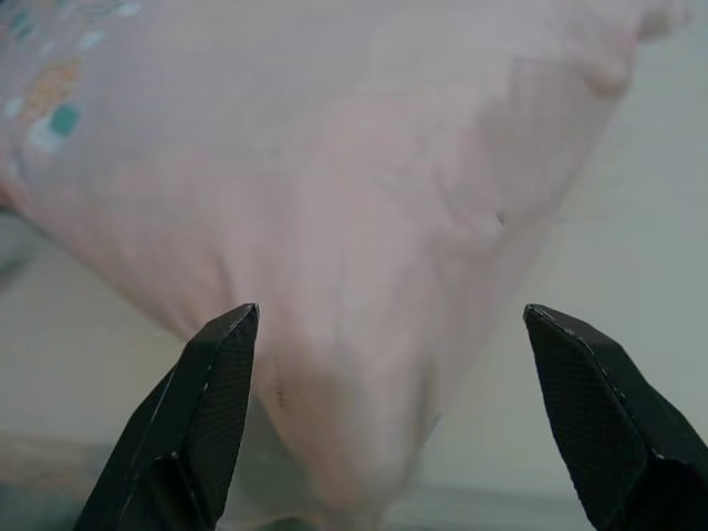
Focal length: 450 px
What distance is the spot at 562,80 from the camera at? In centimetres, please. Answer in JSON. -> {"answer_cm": 28.4}
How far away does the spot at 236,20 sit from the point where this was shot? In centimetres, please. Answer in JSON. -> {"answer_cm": 30.2}
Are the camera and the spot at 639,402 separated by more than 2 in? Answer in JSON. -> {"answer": true}
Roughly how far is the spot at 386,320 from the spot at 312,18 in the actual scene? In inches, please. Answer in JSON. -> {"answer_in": 8.2}
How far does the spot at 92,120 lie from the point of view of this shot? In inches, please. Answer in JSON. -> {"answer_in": 11.2}
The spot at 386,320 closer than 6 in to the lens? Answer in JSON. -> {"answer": false}
